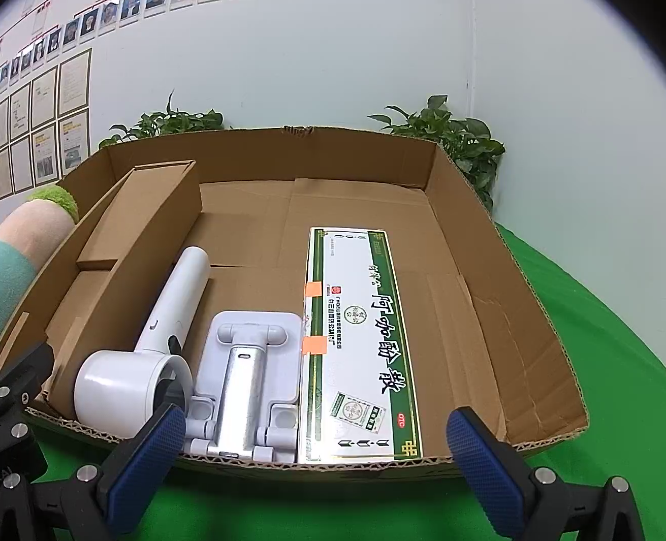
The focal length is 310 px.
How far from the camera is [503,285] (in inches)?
7.73

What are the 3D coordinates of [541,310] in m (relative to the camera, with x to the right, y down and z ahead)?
(0.123, 0.019, 0.153)

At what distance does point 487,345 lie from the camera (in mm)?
203

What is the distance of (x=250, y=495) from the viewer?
122mm

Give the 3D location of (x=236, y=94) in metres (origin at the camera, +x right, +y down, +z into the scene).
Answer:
(-0.343, -0.672, 0.992)

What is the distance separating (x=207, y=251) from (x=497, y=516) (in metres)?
0.274

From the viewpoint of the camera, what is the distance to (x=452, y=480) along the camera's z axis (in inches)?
5.25

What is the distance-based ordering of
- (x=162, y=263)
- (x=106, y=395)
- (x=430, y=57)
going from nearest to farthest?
(x=106, y=395) < (x=162, y=263) < (x=430, y=57)

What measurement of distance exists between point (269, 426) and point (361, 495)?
0.061 metres

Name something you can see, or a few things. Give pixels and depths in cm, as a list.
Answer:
- green-white medicine box (357, 338): 15.7 cm
- white phone stand (252, 368): 15.1 cm

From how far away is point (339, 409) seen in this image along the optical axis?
0.127 m

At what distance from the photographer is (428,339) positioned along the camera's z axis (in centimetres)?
20.7

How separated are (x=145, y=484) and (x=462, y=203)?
29.9 centimetres

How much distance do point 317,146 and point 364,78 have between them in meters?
0.846

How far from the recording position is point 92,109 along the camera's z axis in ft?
3.106

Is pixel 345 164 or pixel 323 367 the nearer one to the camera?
pixel 323 367

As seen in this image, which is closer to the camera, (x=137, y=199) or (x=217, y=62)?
(x=137, y=199)

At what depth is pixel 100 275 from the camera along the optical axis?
0.189 m
